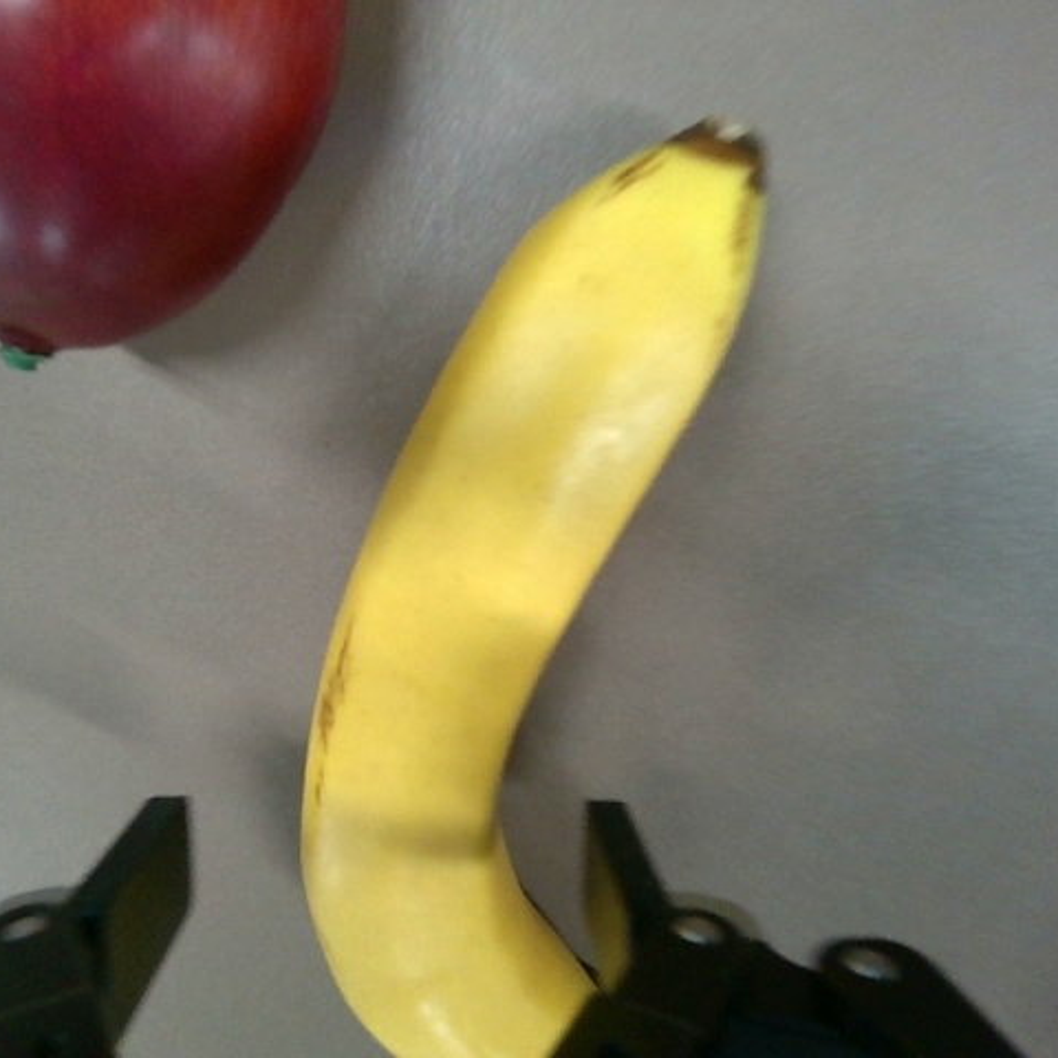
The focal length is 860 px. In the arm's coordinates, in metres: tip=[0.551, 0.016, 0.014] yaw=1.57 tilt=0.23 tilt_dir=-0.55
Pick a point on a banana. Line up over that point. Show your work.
Banana: at (477, 640)
Where the gripper would land: (385, 861)
Offset right in the image ≈ 0.019 m
Offset up in the image ≈ 0.053 m
Image right, in the arm's axes = (cos(yaw), sin(yaw)) = (cos(1.57), sin(1.57)) = (0.001, 1.000)
Image up, in the arm's axes = (-sin(yaw), cos(yaw)) = (-1.000, 0.001)
Move = offset right * image right + offset up * image up = 0.019 * (0.001, 1.000) + 0.053 * (-1.000, 0.001) = (-0.053, 0.019) m
Target = tip + move = (0.551, 0.016) + (-0.053, 0.019) = (0.498, 0.035) m
Distance to move = sqrt((-0.053)^2 + 0.019^2) = 0.056 m
Lined up to begin with (within 0.02 m)? 0.056 >= 0.02, so no
